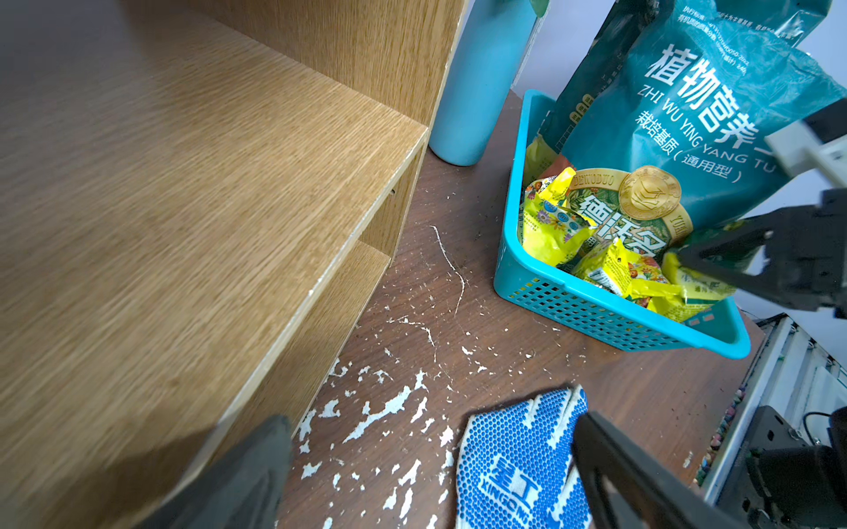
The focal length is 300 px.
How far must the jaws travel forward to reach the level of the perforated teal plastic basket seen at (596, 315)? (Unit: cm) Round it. 20
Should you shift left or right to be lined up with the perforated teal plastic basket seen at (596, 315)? right
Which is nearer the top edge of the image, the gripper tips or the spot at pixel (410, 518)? the gripper tips
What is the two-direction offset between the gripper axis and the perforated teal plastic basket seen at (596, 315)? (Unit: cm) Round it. 18 right; 10 down
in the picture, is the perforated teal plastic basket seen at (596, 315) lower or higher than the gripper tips higher
